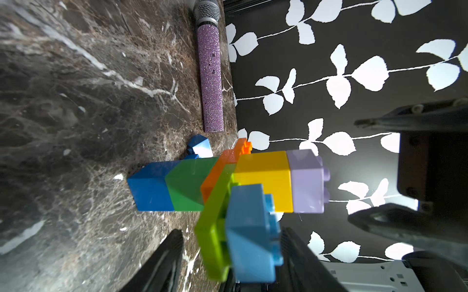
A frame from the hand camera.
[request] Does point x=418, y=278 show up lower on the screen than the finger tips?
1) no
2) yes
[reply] 2
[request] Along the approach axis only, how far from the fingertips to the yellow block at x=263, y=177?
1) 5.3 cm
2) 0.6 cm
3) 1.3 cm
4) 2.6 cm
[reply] 4
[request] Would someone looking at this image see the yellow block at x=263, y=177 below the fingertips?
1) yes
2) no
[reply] 2
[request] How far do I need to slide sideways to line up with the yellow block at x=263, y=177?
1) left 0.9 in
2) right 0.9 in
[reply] 2
